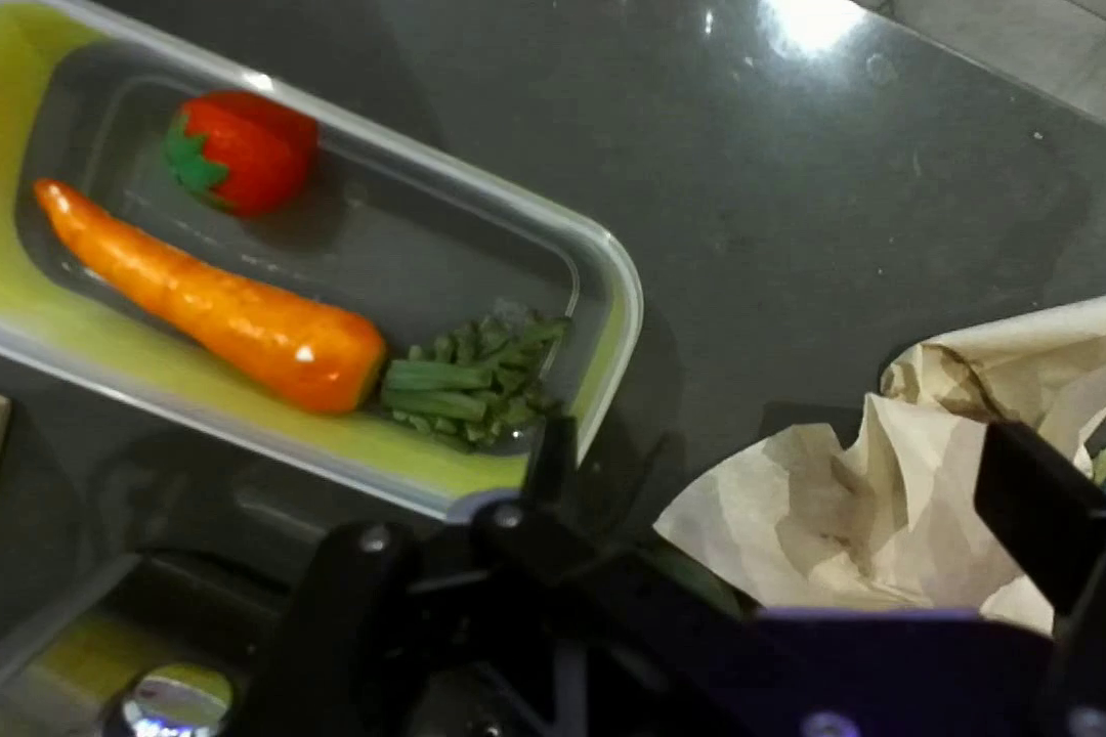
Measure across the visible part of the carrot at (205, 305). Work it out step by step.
True span ≈ 12.8 cm
Edge pixels: (63, 242), (375, 381)
Apparent span = √((375 - 63)² + (381 - 242)²) = 342 px
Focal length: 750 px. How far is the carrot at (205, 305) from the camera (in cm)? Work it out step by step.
Distance from the camera = focal length × true span / apparent span = 750 × 12.8 / 342 = 28.1 cm
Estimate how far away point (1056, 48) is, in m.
1.153
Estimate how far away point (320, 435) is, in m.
0.273
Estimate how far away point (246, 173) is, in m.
0.261
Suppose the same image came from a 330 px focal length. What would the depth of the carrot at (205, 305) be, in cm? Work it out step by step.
Distance from the camera = focal length × true span / apparent span = 330 × 12.8 / 342 = 12.4 cm
